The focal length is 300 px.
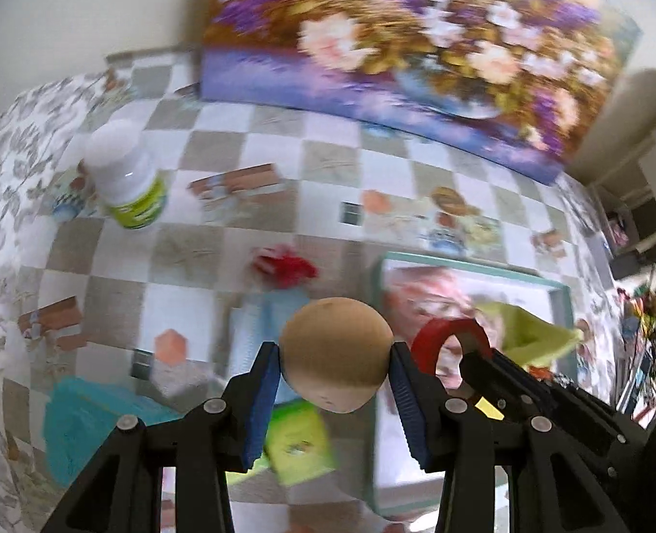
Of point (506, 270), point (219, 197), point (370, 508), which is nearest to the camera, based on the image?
point (370, 508)

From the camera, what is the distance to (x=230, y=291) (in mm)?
246

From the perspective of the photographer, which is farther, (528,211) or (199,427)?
(528,211)

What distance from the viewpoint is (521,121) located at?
333mm

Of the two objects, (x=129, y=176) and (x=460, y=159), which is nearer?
(x=129, y=176)

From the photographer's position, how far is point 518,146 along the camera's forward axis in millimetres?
369

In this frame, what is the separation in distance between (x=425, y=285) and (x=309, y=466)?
0.586 feet

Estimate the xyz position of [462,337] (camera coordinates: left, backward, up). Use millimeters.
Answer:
(-74, -149, -39)

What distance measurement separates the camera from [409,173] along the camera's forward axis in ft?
1.11

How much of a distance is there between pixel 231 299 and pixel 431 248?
0.686 feet

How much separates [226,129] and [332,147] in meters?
0.13

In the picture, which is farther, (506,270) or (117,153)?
(506,270)

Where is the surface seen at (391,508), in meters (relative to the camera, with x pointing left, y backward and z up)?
(-0.053, -0.186, -0.204)

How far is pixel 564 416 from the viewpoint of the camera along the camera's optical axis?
4.43 inches

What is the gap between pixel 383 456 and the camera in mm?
219

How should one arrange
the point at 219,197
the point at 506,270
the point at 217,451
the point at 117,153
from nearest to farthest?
1. the point at 217,451
2. the point at 117,153
3. the point at 219,197
4. the point at 506,270

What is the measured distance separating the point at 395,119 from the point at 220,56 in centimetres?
23.5

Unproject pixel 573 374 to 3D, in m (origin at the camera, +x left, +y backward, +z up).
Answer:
(-0.323, -0.271, -0.140)

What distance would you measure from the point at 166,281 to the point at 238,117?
0.691 feet

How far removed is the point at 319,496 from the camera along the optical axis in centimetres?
19.8

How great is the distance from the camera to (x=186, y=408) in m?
0.20

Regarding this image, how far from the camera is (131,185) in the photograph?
184 mm

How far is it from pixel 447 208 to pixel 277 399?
0.918 feet
